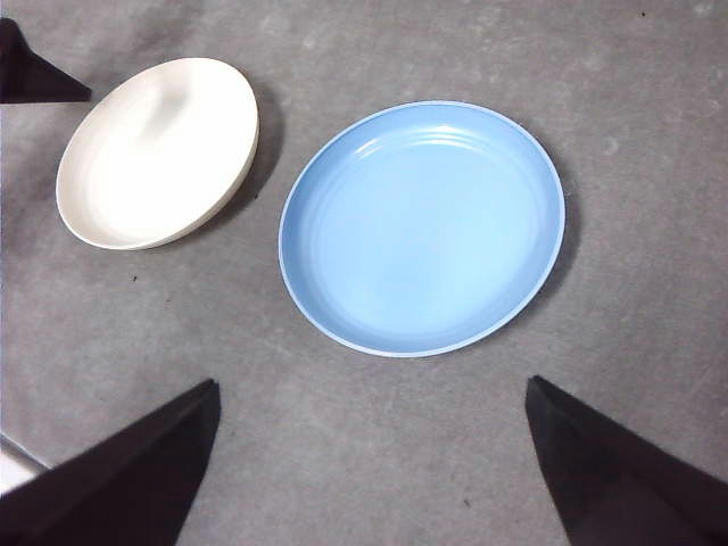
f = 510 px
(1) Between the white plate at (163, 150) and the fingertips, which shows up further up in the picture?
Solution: the white plate at (163, 150)
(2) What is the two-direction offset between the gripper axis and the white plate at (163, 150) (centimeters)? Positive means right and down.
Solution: (-19.5, -0.4)
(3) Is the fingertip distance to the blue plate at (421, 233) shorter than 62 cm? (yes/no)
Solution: yes
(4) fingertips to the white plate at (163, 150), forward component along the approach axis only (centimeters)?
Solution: 38.3
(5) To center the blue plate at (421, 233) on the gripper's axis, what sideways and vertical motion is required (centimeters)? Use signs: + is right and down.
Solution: (3.5, 3.7)
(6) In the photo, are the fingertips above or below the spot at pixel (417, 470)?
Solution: above
